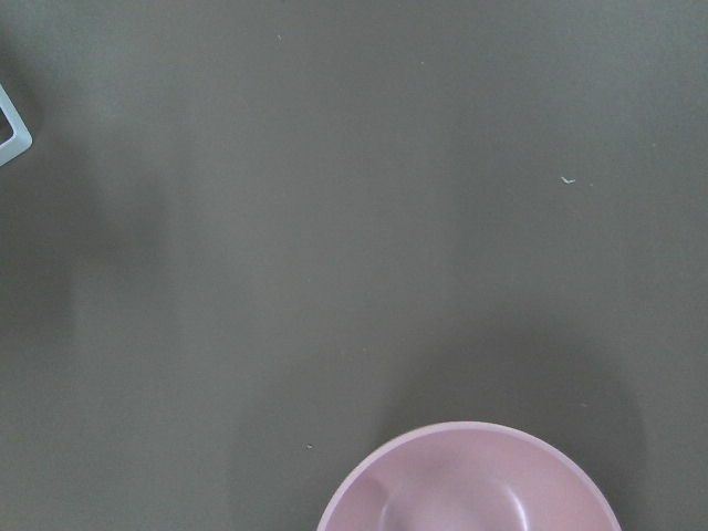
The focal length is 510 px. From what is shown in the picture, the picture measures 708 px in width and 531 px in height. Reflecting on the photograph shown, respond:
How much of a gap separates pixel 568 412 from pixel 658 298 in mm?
78

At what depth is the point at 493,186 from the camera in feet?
0.926

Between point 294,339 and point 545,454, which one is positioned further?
point 294,339

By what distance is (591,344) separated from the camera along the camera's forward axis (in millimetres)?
273

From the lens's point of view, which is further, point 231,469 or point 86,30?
point 86,30

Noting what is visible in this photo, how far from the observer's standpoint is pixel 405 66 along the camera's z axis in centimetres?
29.0

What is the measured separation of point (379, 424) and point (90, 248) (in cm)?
18.6

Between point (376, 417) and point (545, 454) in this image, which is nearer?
point (545, 454)

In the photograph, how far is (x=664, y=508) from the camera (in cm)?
26.5

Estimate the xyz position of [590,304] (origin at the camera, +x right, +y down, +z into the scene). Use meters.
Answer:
(0.126, 0.019, 0.275)

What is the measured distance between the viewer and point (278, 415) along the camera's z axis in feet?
0.899

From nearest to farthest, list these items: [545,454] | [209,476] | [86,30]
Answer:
1. [545,454]
2. [209,476]
3. [86,30]

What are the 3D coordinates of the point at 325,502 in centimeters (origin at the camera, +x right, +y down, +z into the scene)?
(-1.5, 12.3, 27.0)

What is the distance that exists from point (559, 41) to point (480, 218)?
0.363 feet

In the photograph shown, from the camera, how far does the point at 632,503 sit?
26.6 centimetres

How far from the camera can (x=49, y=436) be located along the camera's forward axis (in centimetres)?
27.6

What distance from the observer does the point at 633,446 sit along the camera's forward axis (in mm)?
268

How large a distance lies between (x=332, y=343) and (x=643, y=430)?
0.556ft

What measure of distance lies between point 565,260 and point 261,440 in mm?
189

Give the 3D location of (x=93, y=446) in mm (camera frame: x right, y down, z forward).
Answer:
(-140, 95, 275)

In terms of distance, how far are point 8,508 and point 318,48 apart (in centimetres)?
30.3

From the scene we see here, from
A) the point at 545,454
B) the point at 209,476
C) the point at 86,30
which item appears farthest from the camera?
the point at 86,30

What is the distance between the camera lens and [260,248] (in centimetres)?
28.2
